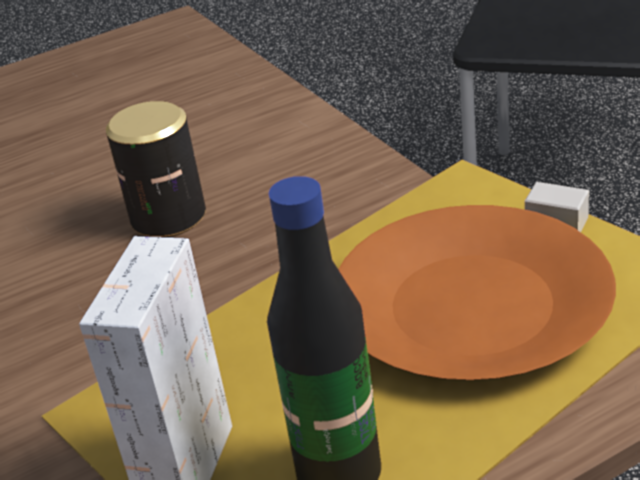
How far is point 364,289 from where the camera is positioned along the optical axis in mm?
887

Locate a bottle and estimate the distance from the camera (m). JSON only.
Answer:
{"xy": [319, 345], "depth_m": 0.643}

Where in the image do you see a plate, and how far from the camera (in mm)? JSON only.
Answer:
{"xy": [478, 291], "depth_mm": 882}

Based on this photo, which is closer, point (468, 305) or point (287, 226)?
point (287, 226)

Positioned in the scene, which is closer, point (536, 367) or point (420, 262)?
point (536, 367)

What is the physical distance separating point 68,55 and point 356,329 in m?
0.862

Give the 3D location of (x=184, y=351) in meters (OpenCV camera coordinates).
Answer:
(-0.088, 0.072, 0.696)

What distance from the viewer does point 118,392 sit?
66.4 cm

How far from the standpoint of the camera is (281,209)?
23.91 inches

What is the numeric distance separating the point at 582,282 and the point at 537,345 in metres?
0.079

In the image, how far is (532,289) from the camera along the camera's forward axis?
87.6 cm

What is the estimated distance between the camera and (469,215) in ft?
3.096

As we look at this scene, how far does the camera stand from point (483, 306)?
34.07 inches

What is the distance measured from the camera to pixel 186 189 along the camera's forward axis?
99.4cm

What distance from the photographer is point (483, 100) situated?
2.981 m

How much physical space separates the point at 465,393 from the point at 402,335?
0.078 m

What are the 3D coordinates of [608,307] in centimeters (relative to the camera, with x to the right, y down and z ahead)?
(21.9, 5.1, 81.5)

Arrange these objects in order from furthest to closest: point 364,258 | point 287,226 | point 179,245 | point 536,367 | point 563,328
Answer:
point 364,258
point 563,328
point 536,367
point 179,245
point 287,226

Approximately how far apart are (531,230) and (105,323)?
425mm
